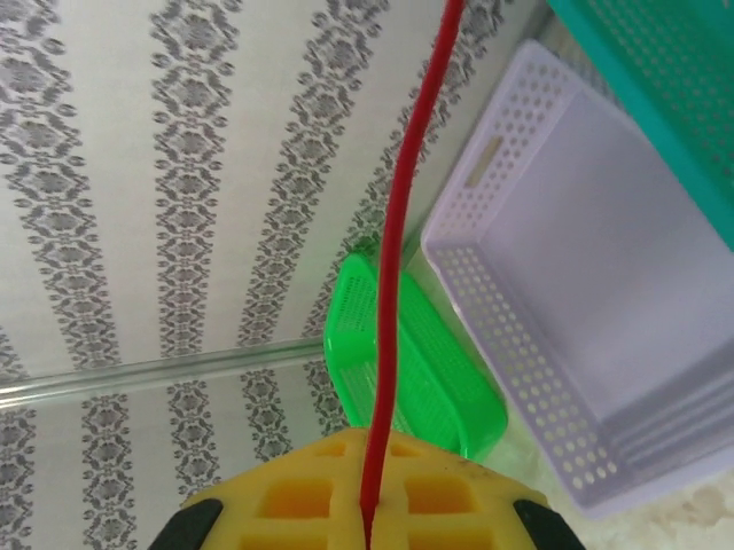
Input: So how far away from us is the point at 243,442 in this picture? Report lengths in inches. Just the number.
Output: 32.6
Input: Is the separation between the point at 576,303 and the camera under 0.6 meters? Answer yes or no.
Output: Yes
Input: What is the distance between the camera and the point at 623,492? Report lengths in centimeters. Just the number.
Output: 34.4
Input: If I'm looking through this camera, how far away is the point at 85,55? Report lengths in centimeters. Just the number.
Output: 37.4
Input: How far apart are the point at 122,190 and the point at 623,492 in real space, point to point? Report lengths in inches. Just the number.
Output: 22.1
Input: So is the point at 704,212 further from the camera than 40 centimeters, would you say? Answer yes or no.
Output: No
